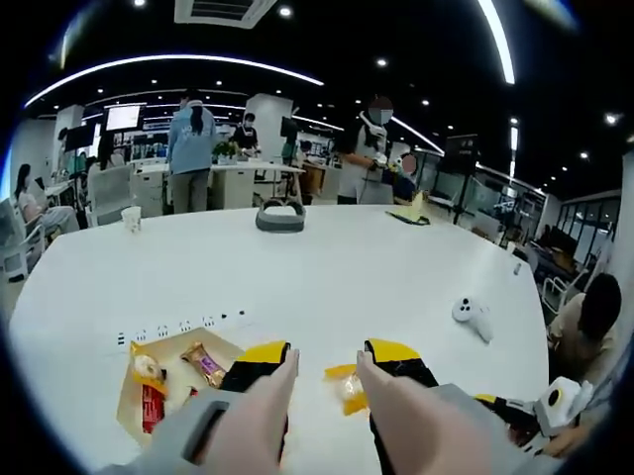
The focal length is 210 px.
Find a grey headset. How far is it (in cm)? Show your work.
Position in the image: (271, 223)
Endpoints: (258, 213), (304, 218)
Span in the image = √((304 − 258)² + (218 − 213)²) = 46 px
True span ≈ 15.5 cm
Distance = focal length × true span ÷ span in the image = 210 × 15.5 ÷ 46 = 70.8 cm
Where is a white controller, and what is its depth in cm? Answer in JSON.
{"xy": [468, 312], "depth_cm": 37.2}
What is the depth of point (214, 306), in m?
0.325
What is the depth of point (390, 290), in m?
0.475
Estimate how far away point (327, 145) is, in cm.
537.5
